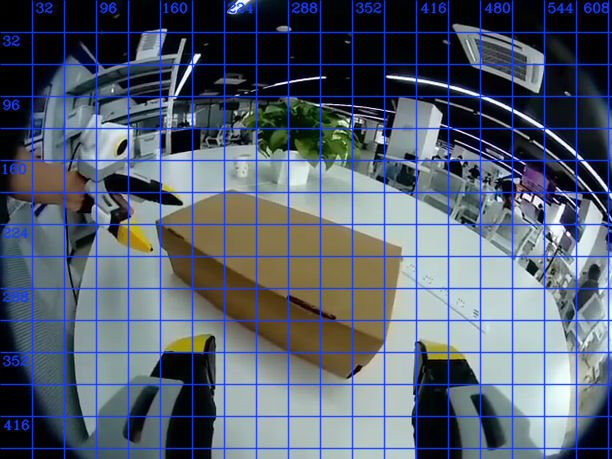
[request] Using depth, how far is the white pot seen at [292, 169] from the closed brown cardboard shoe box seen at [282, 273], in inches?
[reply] 21.3 in
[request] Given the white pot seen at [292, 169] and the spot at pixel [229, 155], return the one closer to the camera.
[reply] the white pot seen at [292, 169]
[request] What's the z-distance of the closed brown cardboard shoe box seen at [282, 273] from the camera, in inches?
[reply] 6.8 in
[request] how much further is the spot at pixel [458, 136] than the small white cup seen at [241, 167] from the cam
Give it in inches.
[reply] 148.3 in
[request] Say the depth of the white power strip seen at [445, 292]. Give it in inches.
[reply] 12.8 in
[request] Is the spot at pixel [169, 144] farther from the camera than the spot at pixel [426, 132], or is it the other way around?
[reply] the spot at pixel [426, 132]
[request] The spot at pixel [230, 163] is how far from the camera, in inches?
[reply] 34.8 in
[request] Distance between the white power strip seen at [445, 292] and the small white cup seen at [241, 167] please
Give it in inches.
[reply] 29.1 in
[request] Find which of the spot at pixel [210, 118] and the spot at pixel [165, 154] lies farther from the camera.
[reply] the spot at pixel [210, 118]
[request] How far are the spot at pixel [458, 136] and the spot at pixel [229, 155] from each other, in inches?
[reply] 267.3 in
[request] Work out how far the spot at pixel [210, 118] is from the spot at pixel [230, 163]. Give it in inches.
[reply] 247.2 in
